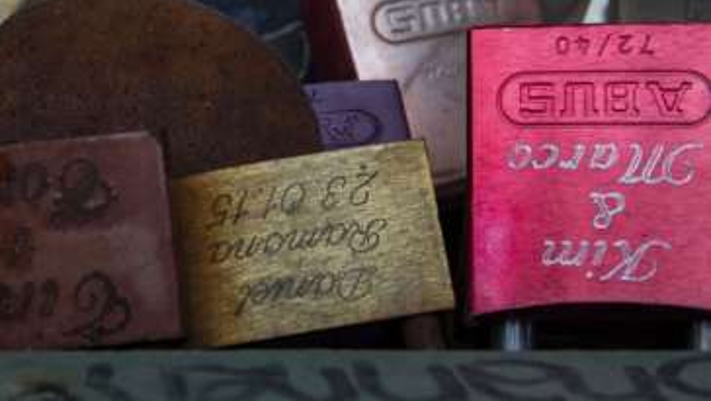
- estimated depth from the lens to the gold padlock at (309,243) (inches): 14.7
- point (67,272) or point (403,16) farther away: point (403,16)
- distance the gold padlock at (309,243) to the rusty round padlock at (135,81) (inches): 1.6
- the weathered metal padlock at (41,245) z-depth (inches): 14.0
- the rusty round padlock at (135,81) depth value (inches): 15.1
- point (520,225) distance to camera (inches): 15.0
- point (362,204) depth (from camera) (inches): 14.7
